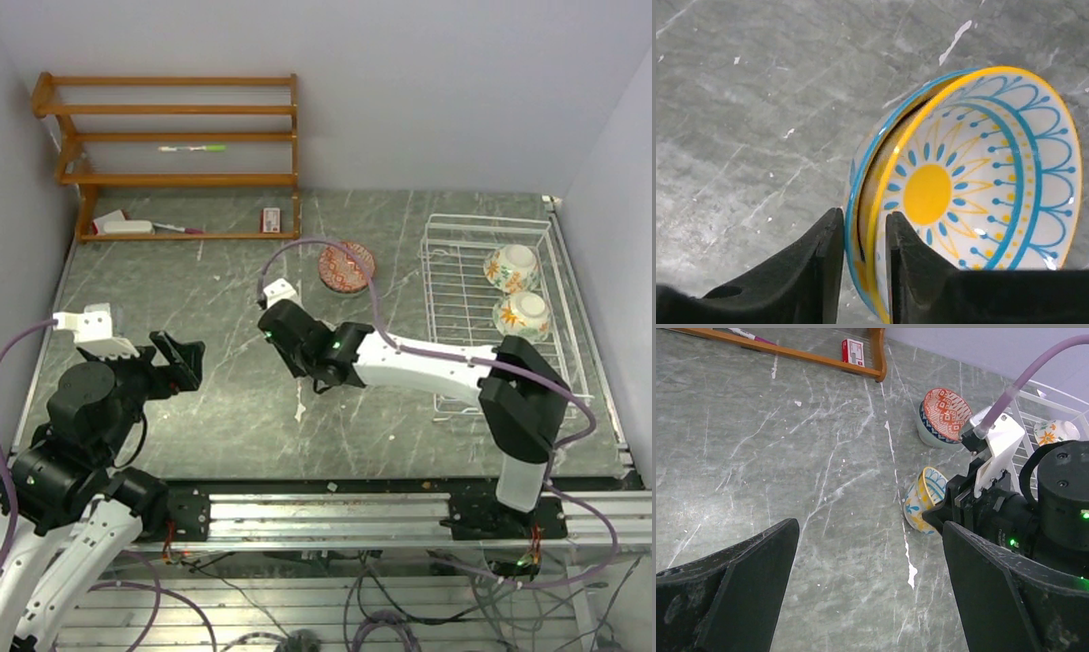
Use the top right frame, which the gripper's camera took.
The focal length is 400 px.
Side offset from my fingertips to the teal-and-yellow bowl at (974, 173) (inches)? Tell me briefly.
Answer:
For the teal-and-yellow bowl at (974, 173): 2.0 in right.
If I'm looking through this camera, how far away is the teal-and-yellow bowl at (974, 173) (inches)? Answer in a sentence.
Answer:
Its depth is about 7.9 in.
